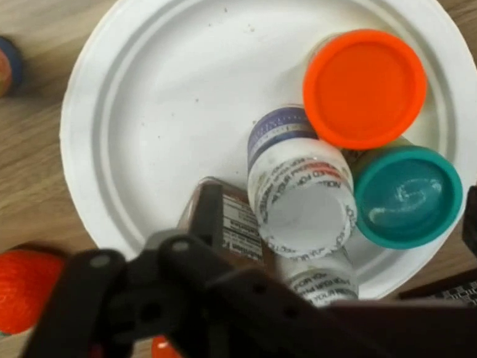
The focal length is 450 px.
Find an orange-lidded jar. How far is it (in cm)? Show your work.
Position in the image: (364, 89)
Edge pixels: (302, 89), (427, 89)
Span in pixels = 427 - 302 = 125 px
True span: about 5.2 cm
Depth = focal length * true span / span in pixels = 450 * 5.2 / 125 = 18.7 cm
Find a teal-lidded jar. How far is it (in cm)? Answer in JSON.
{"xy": [408, 197], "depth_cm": 20.8}
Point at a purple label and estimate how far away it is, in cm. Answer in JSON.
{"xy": [304, 197], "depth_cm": 17.2}
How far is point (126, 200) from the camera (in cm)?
25.1
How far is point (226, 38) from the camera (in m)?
0.232
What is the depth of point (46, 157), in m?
0.254
